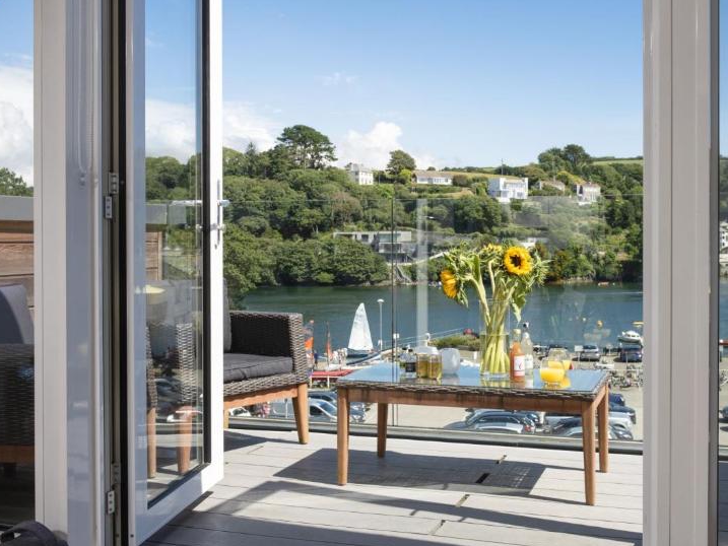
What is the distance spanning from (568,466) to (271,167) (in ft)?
12.9

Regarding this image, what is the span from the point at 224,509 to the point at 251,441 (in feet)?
4.04

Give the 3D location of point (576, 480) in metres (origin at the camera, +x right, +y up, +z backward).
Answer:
(0.93, -0.91, -3.83)

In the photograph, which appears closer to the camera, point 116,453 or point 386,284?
point 116,453

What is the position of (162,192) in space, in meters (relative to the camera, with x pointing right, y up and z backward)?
(-0.70, 0.28, -3.13)

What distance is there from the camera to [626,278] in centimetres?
490

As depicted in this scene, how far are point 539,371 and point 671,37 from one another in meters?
1.89

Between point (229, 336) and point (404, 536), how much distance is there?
179 cm

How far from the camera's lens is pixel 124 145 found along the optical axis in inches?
114

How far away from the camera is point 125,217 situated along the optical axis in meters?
2.89

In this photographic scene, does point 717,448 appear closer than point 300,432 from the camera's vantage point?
Yes

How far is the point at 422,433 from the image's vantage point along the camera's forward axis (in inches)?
188

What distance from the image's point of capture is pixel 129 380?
9.47 ft

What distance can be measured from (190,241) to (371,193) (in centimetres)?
355

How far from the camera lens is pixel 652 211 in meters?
2.17

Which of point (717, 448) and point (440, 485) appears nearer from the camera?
point (717, 448)

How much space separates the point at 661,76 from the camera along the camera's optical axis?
2.14 m

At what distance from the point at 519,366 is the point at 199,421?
1349mm

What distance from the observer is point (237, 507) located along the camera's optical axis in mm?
3519

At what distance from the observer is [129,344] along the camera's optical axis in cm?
289

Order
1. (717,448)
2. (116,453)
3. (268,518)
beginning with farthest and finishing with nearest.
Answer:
(268,518) > (116,453) > (717,448)

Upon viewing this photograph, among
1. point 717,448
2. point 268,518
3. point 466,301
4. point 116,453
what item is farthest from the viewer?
point 466,301

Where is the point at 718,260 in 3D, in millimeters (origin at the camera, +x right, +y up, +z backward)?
(878, 31, -2141)
